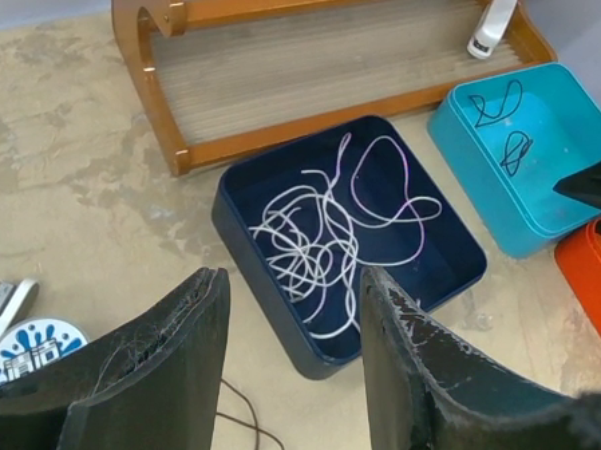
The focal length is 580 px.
**If arms enter from the left and right edges of the photo and the nearer arm always does the grasp, should the right arm take the navy tray at pixel (450,264)?**
yes

**Of right or left, which half of the picture contains the part of the navy tray at pixel (450,264)?**
right

